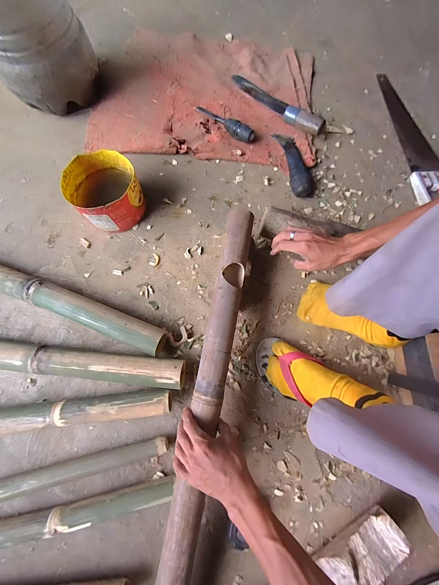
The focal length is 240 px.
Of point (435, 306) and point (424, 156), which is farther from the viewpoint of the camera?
point (424, 156)

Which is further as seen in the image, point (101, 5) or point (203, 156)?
point (101, 5)

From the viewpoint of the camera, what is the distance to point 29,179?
1.952 feet

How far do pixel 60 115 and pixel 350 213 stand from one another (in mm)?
808

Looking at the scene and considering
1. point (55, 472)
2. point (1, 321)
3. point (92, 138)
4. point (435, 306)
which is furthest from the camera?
point (92, 138)

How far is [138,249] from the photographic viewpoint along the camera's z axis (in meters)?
0.56

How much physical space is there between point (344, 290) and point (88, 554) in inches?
24.03

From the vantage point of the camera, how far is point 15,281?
0.47m

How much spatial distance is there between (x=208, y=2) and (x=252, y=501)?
50.28 inches

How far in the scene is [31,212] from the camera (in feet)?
1.88

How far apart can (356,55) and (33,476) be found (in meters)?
1.30

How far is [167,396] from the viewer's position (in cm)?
43.5

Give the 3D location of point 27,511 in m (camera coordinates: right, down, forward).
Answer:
(-0.333, 0.380, 0.412)

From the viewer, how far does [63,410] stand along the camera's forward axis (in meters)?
0.42

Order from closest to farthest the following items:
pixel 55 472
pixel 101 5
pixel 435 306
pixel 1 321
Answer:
pixel 435 306
pixel 55 472
pixel 1 321
pixel 101 5

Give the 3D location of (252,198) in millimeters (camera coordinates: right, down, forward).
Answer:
(83, -238, 603)

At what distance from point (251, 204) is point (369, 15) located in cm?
80.5

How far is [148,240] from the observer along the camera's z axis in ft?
1.85

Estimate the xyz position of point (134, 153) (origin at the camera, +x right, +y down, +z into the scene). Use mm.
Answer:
(-220, -362, 618)

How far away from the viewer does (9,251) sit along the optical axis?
1.780ft

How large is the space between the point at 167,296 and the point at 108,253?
17.4 cm

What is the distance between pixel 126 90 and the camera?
0.67 m

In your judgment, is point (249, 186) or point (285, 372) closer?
point (285, 372)
